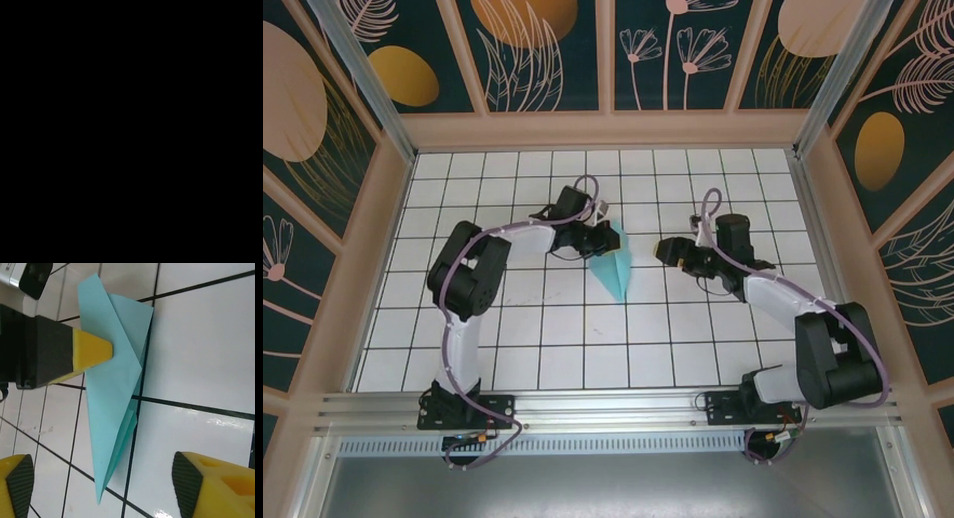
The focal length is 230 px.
**Question:** Give the straight-line distance between the plane seen at 113,384 and the tool tip.
**Answer:** 0.118 metres

